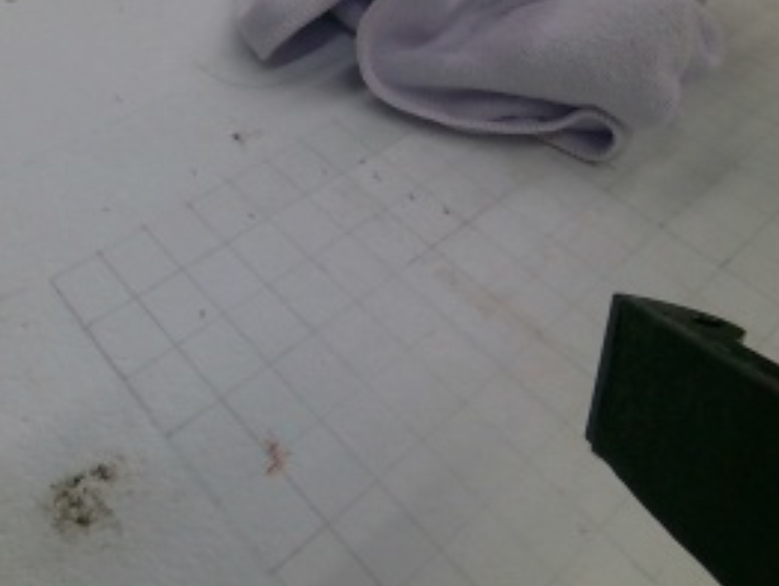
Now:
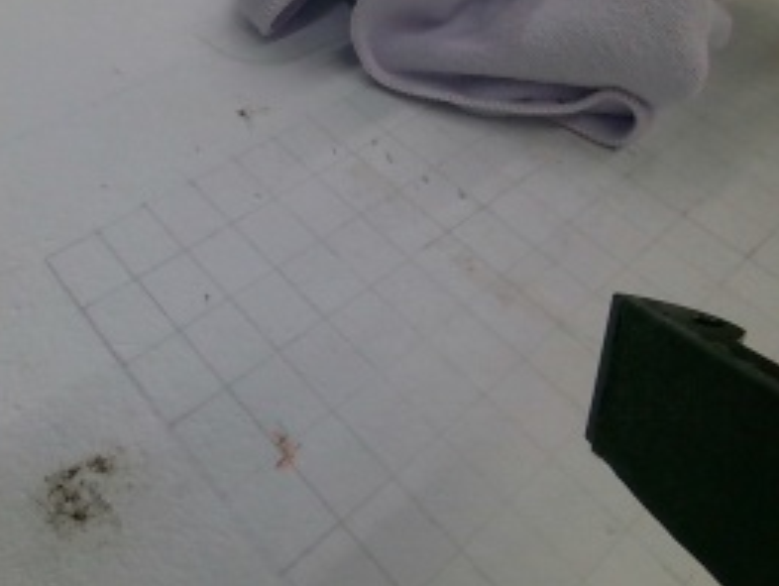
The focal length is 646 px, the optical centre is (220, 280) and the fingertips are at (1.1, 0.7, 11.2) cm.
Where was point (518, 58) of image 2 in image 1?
[507, 72]
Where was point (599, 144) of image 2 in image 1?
[579, 159]
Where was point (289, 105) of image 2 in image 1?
[282, 128]
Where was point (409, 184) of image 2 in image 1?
[396, 202]
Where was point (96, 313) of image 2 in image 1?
[98, 331]
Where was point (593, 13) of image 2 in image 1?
[574, 33]
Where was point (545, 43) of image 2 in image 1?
[532, 58]
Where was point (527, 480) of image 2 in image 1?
[505, 483]
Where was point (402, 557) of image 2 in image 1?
[385, 557]
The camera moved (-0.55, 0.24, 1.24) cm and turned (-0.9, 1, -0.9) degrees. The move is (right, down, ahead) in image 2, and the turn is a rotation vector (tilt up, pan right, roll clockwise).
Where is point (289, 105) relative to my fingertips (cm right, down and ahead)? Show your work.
In image 1: (282, 128)
Lens distortion: small
Without the rotation = (282, 128) rotated by (0.9, -1, 0.9) degrees = (273, 118)
Parallax in x = 273 − 289 = -16 px
Pixels from centre = 273 − 220 = 53 px
Depth = (focal length × move right − pixels from centre × move ahead) ÷ parallax = (646 × (-0.55) − 53 × 1.24) ÷ (-16) = (-355.3 − 65.72) ÷ (-16) = -421.02 ÷ (-16) = 26.3 cm
Right of the camera = (x − centre x) × depth ÷ focal length = (289 − 220) × 26.3 ÷ 646 = 2.8 cm
Down from the camera = (y − centre y) × depth ÷ focal length = (105 − 280) × 26.3 ÷ 646 = -7.1 cm
From the fingertips = (right, down, depth) − fingertips = (2.8, -7.1, 26.3) − (1.1, 0.7, 11.2) = (1.7, -7.8, 15.1) cm
Is that point where the fingertips would close? no
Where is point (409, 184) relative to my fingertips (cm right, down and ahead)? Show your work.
In image 1: (396, 202)
Lens distortion: small
Without the rotation = (396, 202) rotated by (0.9, -1, 0.9) degrees = (386, 195)
Parallax in x = 386 − 409 = -23 px
Pixels from centre = 386 − 220 = 166 px
Depth = (focal length × move right − pixels from centre × move ahead) ÷ parallax = (646 × (-0.55) − 166 × 1.24) ÷ (-23) = (-355.3 − 205.84) ÷ (-23) = -561.14 ÷ (-23) = 24.4 cm
Right of the camera = (x − centre x) × depth ÷ focal length = (409 − 220) × 24.4 ÷ 646 = 7.1 cm
Down from the camera = (y − centre y) × depth ÷ focal length = (184 − 280) × 24.4 ÷ 646 = -3.6 cm
From the fingertips = (right, down, depth) − fingertips = (7.1, -3.6, 24.4) − (1.1, 0.7, 11.2) = (6.0, -4.3, 13.2) cm
Is that point where the fingertips would close? no
